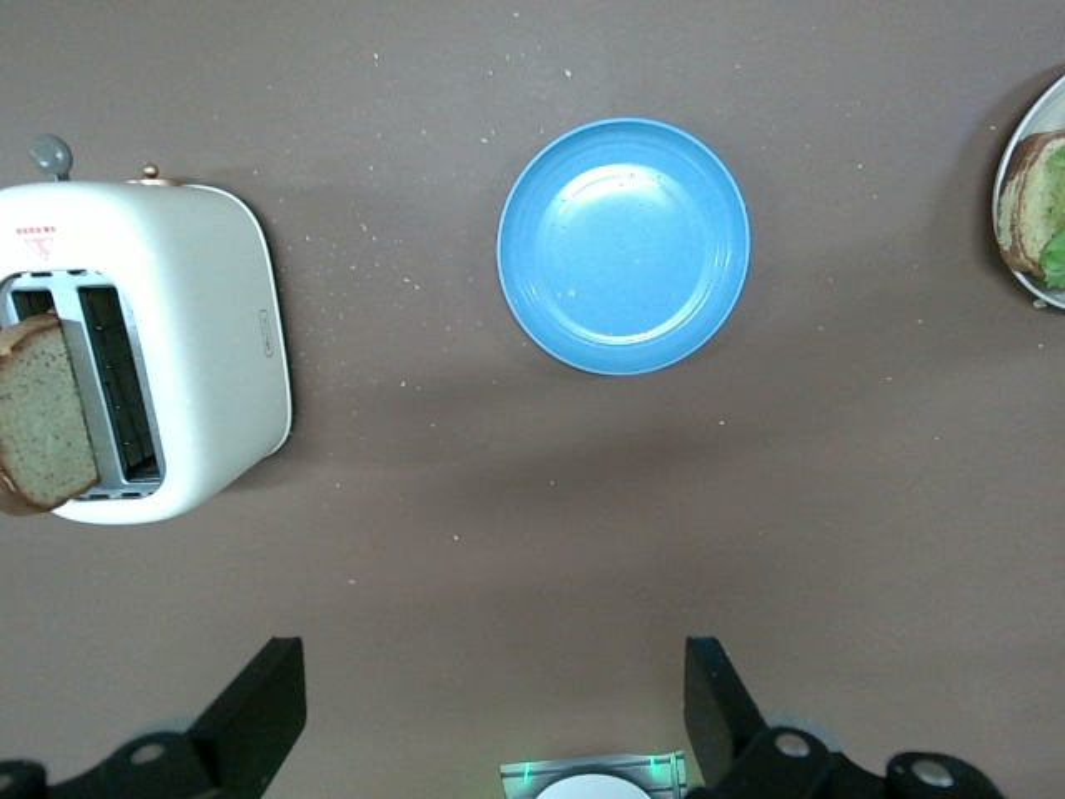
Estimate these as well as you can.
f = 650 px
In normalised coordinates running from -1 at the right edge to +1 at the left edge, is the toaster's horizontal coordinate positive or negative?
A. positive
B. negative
A
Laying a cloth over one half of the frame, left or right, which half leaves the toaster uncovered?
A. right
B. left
A
